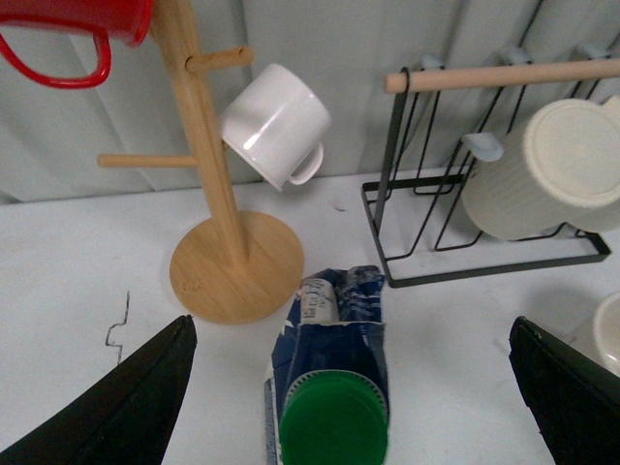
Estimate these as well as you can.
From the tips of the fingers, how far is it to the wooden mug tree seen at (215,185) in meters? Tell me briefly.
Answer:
It measures 0.198 m.
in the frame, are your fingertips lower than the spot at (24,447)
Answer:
No.
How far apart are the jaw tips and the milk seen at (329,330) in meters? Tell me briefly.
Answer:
approx 0.016 m
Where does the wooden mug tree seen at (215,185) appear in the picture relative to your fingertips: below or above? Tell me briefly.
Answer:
In the picture, the wooden mug tree seen at (215,185) is above the fingertips.
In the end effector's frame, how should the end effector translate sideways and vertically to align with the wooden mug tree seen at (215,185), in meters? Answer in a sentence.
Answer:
It's 0.076 m to the left and 0.035 m down in the gripper's frame.
